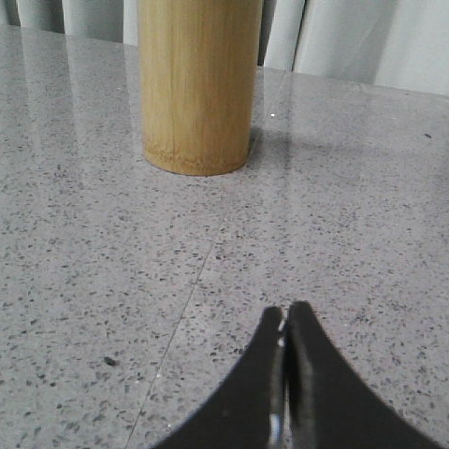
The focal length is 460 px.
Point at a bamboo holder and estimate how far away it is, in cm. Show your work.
Pixel: (198, 84)
Opposite edges: (140, 87), (254, 87)
Size in pixels = 254 − 140 = 114 px
Actual size ≈ 7.7 cm
Distance from the camera = focal length × actual size ÷ size in pixels = 460 × 7.7 ÷ 114 = 31.1 cm
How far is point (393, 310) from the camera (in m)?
0.23
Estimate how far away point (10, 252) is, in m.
0.23
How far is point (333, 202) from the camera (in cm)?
32.2
